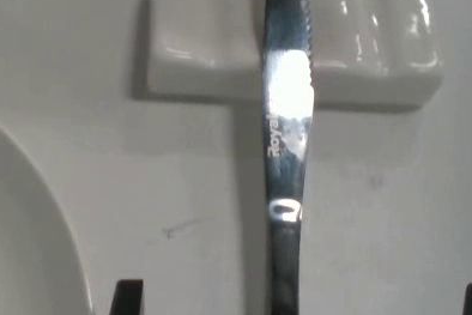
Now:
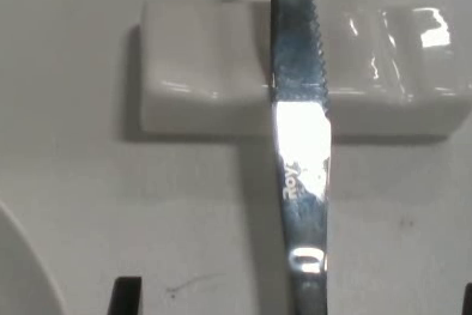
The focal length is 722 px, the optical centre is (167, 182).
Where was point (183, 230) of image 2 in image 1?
[180, 180]
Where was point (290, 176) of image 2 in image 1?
[275, 137]
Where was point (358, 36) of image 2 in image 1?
[347, 13]
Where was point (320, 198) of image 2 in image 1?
[300, 157]
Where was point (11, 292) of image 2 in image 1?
[29, 225]
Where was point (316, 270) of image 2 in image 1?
[293, 219]
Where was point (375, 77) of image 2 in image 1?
[358, 51]
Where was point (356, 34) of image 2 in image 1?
[345, 11]
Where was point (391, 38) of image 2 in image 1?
[373, 17]
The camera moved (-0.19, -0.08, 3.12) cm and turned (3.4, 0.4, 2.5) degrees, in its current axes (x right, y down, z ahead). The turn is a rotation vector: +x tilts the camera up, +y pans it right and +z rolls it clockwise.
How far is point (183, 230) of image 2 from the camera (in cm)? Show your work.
Same point in image 1: (180, 180)
Lens distortion: small
Without the rotation = (180, 180) rotated by (-3.4, -0.4, -2.5) degrees = (176, 222)
Shift in y = 222 - 230 = -8 px, too small to triangulate
Estimated depth ≈ 22.5 cm
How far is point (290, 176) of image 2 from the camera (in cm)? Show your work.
Same point in image 1: (275, 137)
Lens distortion: small
Without the rotation = (275, 137) rotated by (-3.4, -0.4, -2.5) degrees = (269, 175)
Shift in x = 269 - 290 = -21 px
Pixels from centre = 269 - 167 = 102 px
Depth = (focal length · move right - pixels from centre · move ahead) / shift = (722 · (-0.19) - 102 · 3.12) / (-21) = (-137.18 - 318.24) / (-21) = -455.42 / (-21) = 21.7 cm
